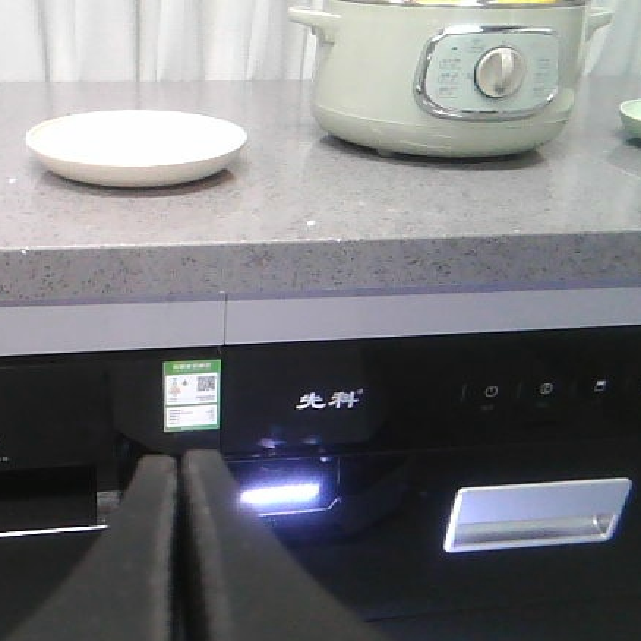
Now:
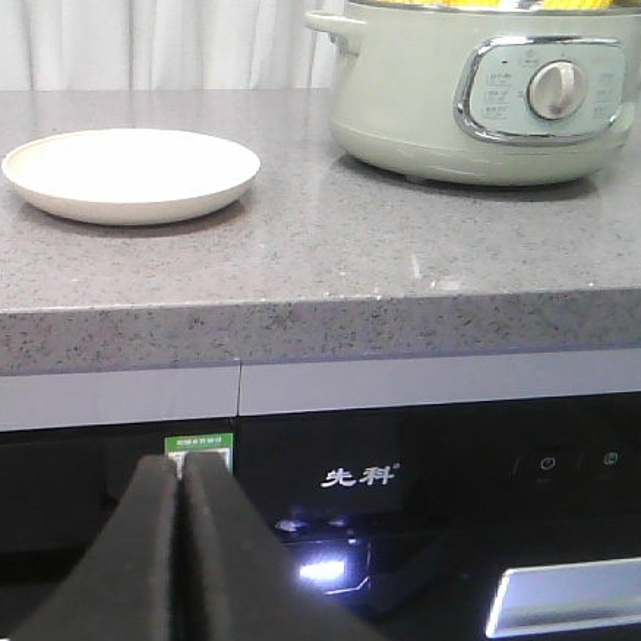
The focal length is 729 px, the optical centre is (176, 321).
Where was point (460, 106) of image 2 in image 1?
[418, 87]
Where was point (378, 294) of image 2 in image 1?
[338, 238]
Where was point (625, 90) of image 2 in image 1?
[563, 73]
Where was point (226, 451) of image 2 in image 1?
[214, 375]
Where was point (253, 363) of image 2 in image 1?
[236, 298]
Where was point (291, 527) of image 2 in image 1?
[271, 444]
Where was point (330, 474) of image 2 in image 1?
[303, 398]
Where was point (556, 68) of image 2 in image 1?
[498, 53]
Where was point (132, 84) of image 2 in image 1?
[138, 76]
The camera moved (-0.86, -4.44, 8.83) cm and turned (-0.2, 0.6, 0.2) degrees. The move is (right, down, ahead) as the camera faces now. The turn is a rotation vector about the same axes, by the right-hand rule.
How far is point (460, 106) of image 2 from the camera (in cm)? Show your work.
Same point in image 1: (418, 87)
Lens distortion: small
Without the rotation = (418, 87) rotated by (0.2, -0.6, -0.2) degrees = (409, 84)
Shift in x = 409 − 460 = -51 px
Pixels from centre = 409 − 176 = 233 px
Depth = (focal length × move right − pixels from centre × move ahead) / shift = (729 × (-0.86) − 233 × 8.83) / (-51) = (-626.94 − 2057.39) / (-51) = -2684.33 / (-51) = 52.6 cm
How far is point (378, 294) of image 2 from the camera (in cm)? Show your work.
Same point in image 1: (338, 238)
Lens distortion: small
Without the rotation = (338, 238) rotated by (0.2, -0.6, -0.2) degrees = (330, 235)
Shift in y = 235 − 294 = -59 px
Pixels from centre = 235 − 321 = -86 px
Depth = (focal length × move down − pixels from centre × move ahead) / shift = (729 × (-4.44) − (-86) × 8.83) / (-59) = (-3236.76 − (-759.38)) / (-59) = -2477.38 / (-59) = 42.0 cm
